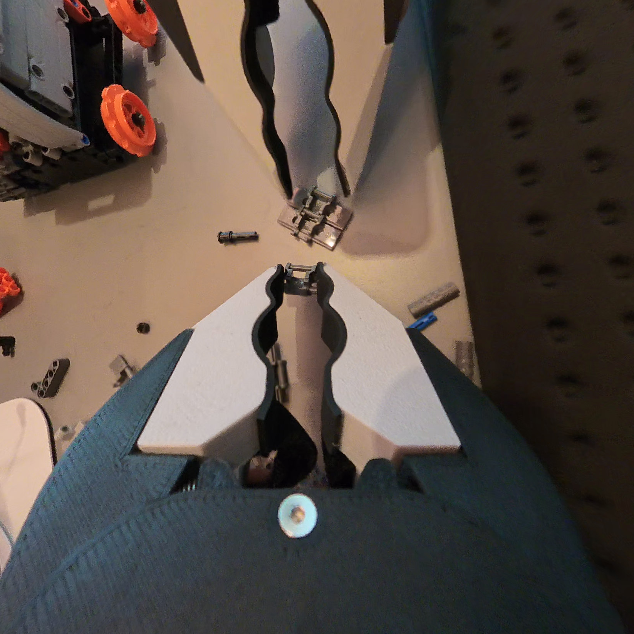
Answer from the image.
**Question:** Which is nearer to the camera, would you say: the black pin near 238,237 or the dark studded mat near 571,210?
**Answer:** The dark studded mat

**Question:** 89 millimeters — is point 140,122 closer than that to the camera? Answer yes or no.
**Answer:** No

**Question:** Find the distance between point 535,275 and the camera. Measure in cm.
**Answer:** Around 13 centimeters

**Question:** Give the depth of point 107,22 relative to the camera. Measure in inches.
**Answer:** Around 7 inches

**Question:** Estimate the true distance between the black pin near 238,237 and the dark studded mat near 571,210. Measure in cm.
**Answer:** Around 16 centimeters

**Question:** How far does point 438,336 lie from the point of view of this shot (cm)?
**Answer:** Around 16 centimeters

